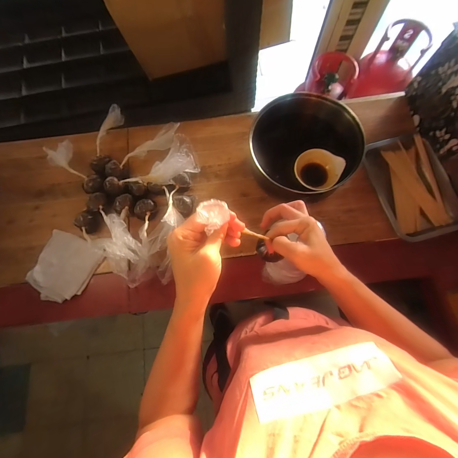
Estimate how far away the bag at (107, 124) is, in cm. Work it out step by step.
Opposite edges: (119, 106), (94, 172)
Real span ≈ 19.0 cm
Apparent span = √((119 − 94)² + (172 − 106)²) = 71 px
Focal length ≈ 250 px
Distance = focal length × real span ÷ apparent span = 250 × 19.0 ÷ 71 = 66.9 cm
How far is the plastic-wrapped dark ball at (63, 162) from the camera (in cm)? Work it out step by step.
Opposite edges: (58, 143), (98, 191)
Real span ≈ 16.2 cm
Apparent span = √((98 − 58)² + (191 − 143)²) = 62 px
Distance = focal length × real span ÷ apparent span = 250 × 16.2 ÷ 62 = 65.3 cm
